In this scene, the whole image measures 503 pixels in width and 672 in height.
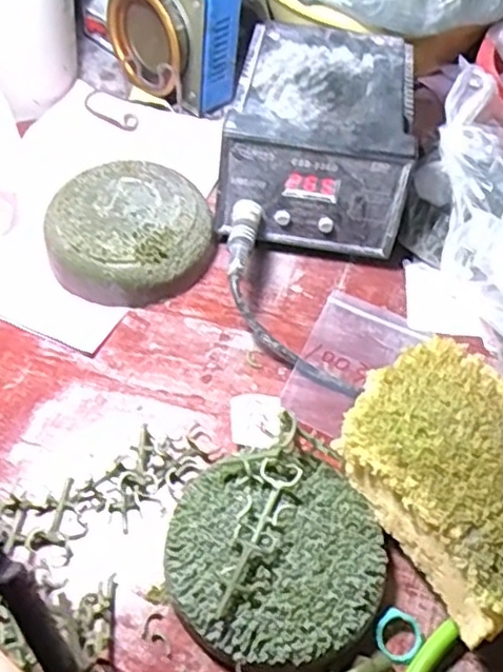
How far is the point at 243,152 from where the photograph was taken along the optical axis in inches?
16.33

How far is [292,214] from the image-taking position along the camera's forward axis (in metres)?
0.45

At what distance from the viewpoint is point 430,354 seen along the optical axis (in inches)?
15.56

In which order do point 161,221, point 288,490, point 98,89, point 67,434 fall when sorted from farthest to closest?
1. point 98,89
2. point 161,221
3. point 67,434
4. point 288,490

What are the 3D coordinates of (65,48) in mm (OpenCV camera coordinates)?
(-138, -213, 519)

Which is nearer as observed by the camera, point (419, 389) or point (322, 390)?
point (419, 389)

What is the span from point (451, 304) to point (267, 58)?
19.9 centimetres

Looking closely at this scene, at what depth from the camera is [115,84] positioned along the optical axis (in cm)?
57.3

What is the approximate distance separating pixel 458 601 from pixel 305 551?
0.236 feet

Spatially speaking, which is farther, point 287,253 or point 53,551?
point 287,253

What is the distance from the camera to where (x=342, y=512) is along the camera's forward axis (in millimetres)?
355

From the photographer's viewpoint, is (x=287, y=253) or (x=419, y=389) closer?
(x=419, y=389)

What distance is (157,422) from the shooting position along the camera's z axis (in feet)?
1.30

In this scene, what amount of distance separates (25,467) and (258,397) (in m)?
0.14

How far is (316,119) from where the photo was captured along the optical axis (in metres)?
0.42

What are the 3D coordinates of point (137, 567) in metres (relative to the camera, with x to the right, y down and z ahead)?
(-0.057, 0.116, 0.354)

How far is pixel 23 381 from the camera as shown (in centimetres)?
41.1

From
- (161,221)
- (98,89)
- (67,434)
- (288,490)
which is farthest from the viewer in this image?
(98,89)

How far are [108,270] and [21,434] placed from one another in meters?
0.11

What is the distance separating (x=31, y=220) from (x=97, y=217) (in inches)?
2.34

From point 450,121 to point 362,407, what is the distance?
8.17 inches

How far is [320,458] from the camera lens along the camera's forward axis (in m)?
0.37

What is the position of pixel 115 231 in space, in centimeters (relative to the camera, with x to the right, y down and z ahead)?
(-8.4, -6.5, 43.3)
